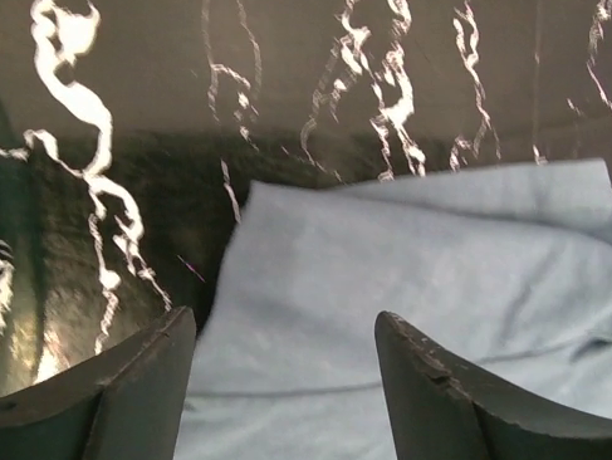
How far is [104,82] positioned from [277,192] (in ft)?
0.27

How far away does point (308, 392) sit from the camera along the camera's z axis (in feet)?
0.74

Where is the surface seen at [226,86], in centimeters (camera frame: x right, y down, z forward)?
(-3.3, -6.0, 20.9)

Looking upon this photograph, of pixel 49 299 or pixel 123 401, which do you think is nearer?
pixel 123 401

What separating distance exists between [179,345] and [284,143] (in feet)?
0.38

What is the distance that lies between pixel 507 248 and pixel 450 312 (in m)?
0.04

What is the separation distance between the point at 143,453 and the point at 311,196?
14.2cm

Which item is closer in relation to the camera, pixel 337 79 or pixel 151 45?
pixel 151 45

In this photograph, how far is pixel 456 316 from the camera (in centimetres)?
24.7

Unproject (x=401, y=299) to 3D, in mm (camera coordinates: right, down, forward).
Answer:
(46, 34, 237)

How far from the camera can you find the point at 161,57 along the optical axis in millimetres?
201

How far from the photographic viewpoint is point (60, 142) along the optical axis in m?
0.19

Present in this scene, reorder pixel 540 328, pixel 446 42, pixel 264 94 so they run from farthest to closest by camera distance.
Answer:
pixel 540 328 > pixel 446 42 > pixel 264 94

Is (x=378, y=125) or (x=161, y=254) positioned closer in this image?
(x=161, y=254)

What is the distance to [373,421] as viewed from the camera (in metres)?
0.24

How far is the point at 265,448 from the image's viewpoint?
220mm

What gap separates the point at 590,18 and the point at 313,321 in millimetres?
210

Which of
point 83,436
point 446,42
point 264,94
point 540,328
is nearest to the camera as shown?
point 83,436

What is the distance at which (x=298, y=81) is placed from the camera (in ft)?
0.71

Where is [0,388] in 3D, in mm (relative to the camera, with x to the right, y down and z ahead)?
(-122, 64, 187)

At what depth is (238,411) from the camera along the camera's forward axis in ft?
0.71

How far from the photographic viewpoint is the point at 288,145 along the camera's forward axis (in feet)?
0.71

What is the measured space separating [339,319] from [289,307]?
2.5 centimetres
